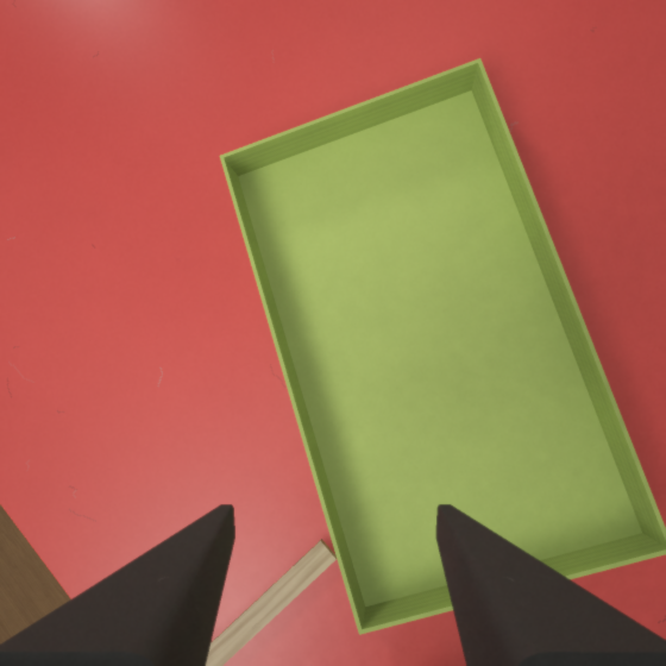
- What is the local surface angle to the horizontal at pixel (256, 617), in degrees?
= 0
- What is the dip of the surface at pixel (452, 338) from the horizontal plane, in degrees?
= 0
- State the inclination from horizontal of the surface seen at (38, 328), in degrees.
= 0
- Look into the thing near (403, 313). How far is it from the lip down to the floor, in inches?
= 0.8
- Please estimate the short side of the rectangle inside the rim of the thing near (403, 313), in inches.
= 4.9
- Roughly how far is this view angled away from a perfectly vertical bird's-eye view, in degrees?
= 10
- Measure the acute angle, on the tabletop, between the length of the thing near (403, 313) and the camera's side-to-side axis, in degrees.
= 73
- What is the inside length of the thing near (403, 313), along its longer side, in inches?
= 8.5
